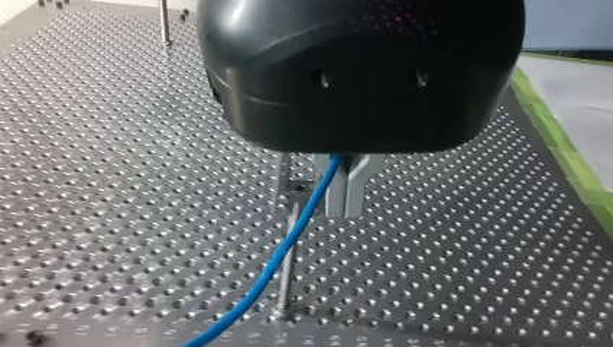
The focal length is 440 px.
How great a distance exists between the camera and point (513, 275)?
1.300 feet

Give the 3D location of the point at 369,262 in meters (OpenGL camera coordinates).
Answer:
(0.051, -0.067, -0.389)

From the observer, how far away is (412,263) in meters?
0.393

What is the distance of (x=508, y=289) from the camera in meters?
0.383

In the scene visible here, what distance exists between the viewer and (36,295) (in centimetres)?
32.6

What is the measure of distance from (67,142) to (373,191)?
1.092 feet

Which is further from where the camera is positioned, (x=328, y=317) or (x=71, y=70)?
(x=71, y=70)

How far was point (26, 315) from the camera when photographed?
1.022 ft

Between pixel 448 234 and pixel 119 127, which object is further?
pixel 119 127

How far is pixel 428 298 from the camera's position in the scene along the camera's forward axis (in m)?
0.367

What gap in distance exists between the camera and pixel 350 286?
36.5 centimetres

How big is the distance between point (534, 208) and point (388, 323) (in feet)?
0.782

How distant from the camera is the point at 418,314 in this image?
35.2 centimetres

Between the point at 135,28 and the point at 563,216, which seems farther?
the point at 135,28

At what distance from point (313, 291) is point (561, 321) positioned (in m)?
0.206

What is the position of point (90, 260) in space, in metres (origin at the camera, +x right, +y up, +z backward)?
(-0.178, -0.060, -0.355)

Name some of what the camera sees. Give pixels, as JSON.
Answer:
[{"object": "thin post", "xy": [286, 253]}]

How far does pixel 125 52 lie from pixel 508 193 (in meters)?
0.560
